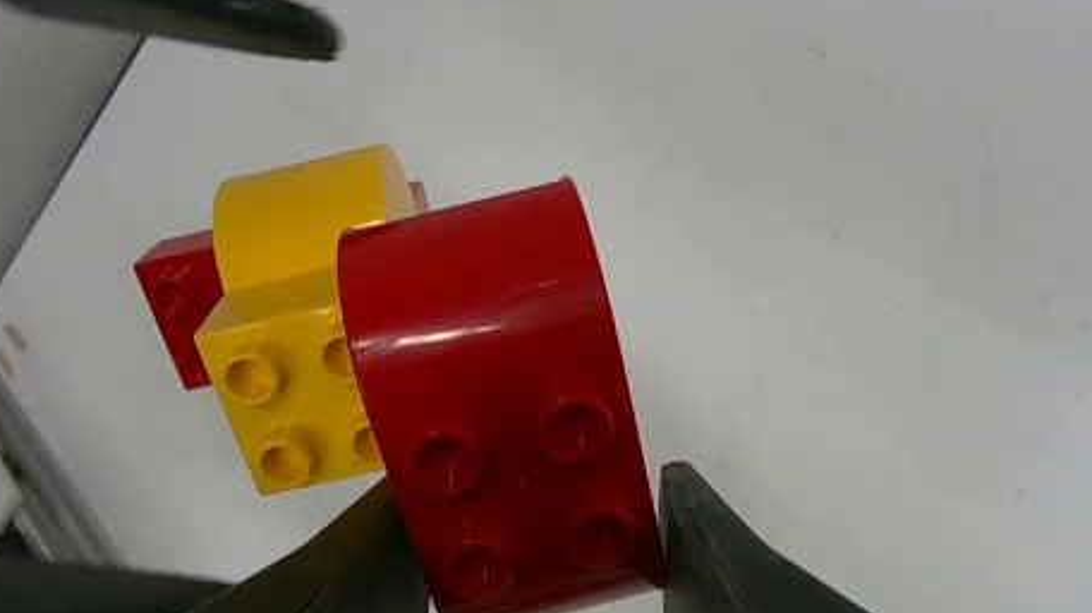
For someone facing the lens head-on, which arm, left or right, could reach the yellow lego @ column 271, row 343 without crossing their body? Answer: Right.
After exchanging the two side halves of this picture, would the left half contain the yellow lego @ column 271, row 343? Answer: No.
